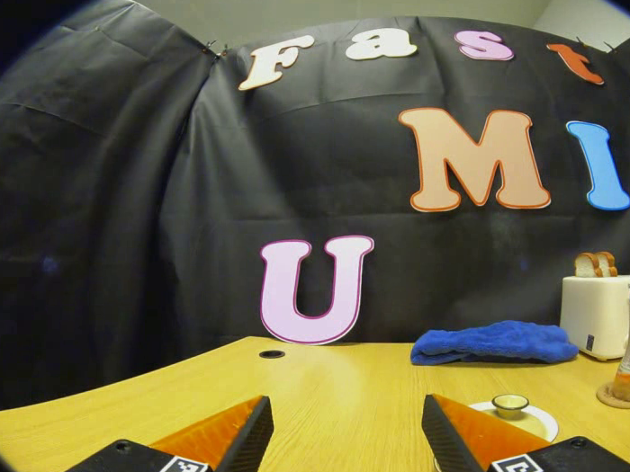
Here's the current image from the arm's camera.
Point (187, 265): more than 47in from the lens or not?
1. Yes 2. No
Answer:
2
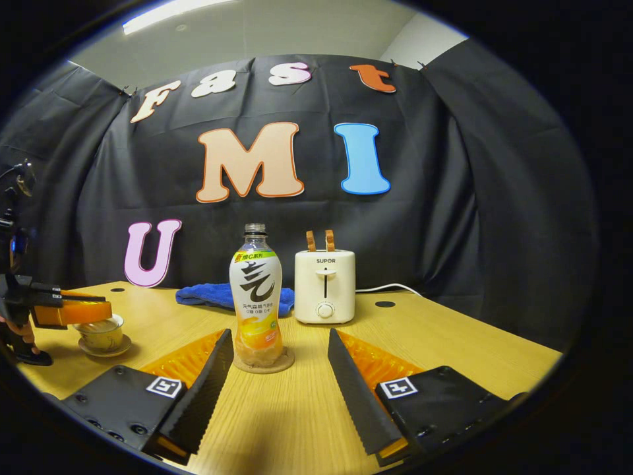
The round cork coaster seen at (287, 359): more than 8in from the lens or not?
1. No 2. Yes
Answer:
2
